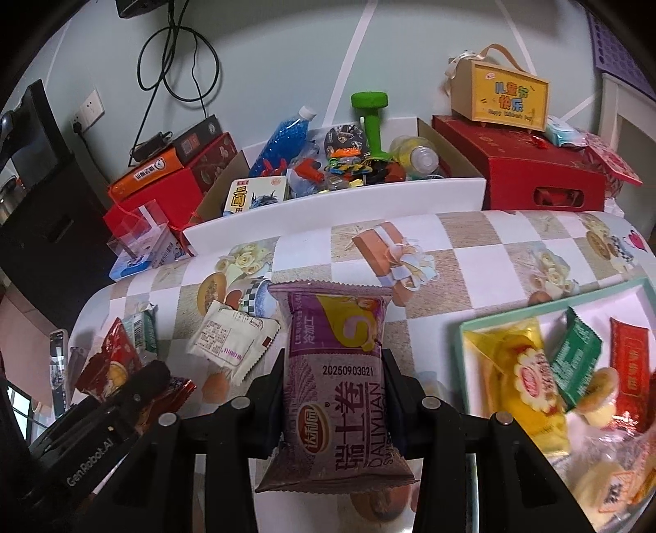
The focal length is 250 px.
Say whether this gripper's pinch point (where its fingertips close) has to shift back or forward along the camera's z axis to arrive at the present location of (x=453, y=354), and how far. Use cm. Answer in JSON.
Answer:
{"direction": "forward", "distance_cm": 4.7}

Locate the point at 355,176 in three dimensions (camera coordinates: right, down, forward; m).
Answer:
(0.039, -0.192, 0.398)

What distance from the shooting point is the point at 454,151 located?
1.030 feet

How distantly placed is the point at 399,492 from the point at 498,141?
0.491m

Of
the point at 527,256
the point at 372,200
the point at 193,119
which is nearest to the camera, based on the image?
the point at 527,256

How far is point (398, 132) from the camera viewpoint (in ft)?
1.507

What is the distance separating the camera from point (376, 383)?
0.088 m

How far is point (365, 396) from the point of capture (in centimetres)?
8.4

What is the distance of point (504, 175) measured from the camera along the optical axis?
10.89 inches

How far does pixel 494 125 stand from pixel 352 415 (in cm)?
57.0

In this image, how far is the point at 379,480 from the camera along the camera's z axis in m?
0.070

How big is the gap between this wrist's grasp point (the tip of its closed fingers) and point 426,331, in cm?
9.8

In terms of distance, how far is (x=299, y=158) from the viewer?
1.424 feet

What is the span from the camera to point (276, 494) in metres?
0.133

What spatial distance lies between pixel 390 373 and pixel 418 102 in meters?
0.559

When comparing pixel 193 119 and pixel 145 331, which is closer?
pixel 145 331

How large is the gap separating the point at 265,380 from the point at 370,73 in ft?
1.824

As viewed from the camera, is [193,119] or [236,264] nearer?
[236,264]

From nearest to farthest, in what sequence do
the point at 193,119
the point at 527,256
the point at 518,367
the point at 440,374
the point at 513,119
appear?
the point at 518,367 → the point at 440,374 → the point at 527,256 → the point at 513,119 → the point at 193,119

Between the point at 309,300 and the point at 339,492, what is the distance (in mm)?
75

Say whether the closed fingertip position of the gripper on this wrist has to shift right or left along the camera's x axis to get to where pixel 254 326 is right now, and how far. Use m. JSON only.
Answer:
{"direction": "left", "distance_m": 0.067}

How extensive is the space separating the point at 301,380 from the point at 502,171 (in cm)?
37.8

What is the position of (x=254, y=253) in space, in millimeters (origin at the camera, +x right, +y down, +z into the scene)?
(-86, -39, 269)

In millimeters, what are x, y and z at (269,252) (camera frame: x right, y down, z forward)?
(-68, -40, 266)

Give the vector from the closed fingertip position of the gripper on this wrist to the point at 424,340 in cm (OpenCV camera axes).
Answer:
(7.2, 0.4, 5.9)

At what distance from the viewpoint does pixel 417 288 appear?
21.4 cm

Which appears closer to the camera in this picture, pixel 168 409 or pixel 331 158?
pixel 168 409
